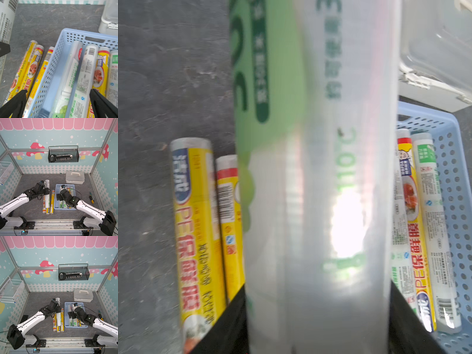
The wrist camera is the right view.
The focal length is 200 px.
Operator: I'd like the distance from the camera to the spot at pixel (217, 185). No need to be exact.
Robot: It's roughly 24cm from the lens.
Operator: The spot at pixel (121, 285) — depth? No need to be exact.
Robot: Maybe 22cm.
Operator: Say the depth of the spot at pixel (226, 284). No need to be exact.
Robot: Depth: 23cm.
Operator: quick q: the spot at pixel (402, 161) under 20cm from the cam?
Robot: Nope
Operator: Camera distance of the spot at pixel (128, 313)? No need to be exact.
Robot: Depth: 22cm.
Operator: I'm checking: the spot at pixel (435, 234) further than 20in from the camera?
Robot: Nope
